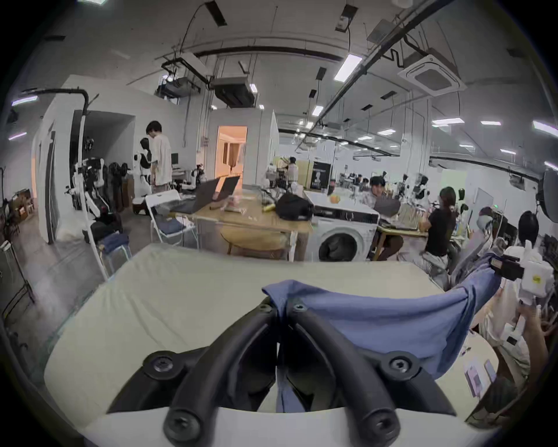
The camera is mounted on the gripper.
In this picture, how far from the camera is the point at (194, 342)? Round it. 40 centimetres.
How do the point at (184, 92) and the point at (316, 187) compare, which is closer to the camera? The point at (184, 92).
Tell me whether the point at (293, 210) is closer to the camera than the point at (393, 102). Yes.
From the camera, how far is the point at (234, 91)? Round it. 369 centimetres.
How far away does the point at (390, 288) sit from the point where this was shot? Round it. 76 centimetres.
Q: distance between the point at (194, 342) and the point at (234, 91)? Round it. 544 centimetres.
